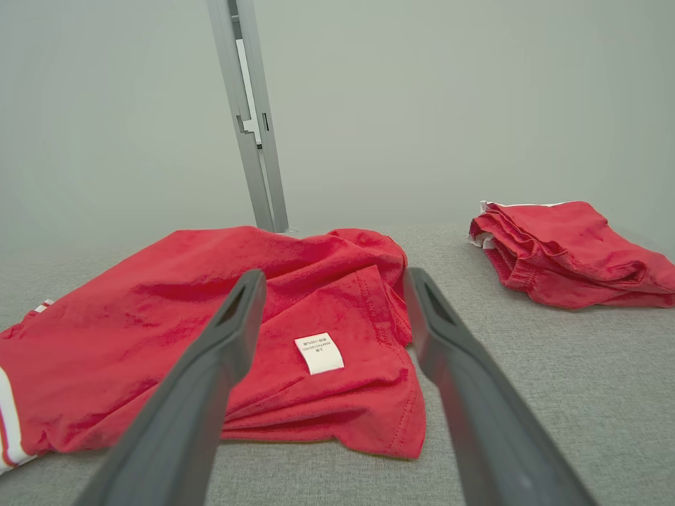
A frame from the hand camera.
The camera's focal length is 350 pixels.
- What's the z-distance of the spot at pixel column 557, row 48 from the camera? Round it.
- 63 cm from the camera.
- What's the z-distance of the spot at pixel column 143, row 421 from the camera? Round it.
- 6 cm from the camera.
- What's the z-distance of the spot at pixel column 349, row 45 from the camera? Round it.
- 64 cm from the camera.
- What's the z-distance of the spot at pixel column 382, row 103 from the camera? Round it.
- 69 cm from the camera.
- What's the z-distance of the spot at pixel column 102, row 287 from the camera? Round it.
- 29 cm from the camera.
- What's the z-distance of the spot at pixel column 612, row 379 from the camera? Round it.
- 24 cm from the camera.
